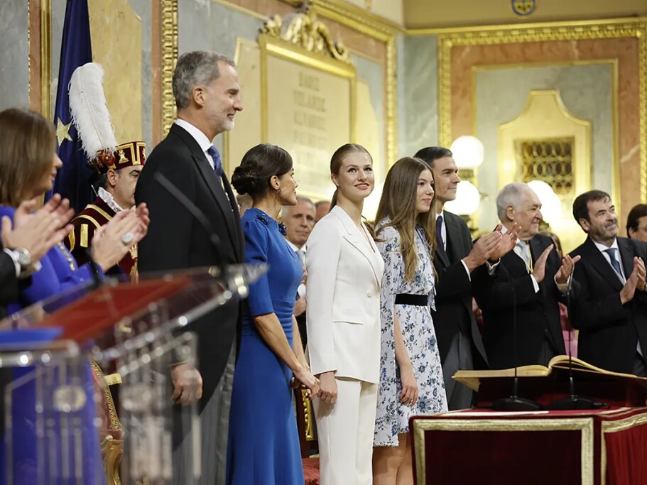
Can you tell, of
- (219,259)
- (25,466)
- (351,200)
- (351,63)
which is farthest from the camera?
(351,63)

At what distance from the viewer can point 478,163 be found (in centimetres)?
2220

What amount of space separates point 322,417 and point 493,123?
1549 centimetres

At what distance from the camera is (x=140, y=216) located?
6427 millimetres

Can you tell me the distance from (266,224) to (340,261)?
3.10ft

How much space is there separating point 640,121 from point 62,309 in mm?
19809

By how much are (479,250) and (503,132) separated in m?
13.2

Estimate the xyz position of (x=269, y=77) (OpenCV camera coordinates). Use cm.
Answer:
(-45, -137, 1920)

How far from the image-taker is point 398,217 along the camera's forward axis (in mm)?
10843

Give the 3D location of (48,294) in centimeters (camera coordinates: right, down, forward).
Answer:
(-76, 14, 639)

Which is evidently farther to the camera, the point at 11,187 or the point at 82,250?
the point at 82,250

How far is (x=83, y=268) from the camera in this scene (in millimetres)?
6830

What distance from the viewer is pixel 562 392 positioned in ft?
29.0

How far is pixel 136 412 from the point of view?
431 centimetres

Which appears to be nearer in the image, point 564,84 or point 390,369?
point 390,369

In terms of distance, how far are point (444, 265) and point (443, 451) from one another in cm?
401

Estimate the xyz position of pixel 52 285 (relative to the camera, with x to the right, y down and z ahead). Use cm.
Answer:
(-75, 12, 643)

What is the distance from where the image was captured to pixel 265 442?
819cm

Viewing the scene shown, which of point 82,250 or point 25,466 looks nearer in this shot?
point 25,466

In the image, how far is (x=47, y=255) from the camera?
660 centimetres

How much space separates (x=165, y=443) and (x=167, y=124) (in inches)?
465

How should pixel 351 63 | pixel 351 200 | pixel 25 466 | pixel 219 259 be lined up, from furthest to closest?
pixel 351 63 > pixel 351 200 > pixel 219 259 > pixel 25 466

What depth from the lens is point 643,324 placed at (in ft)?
42.5
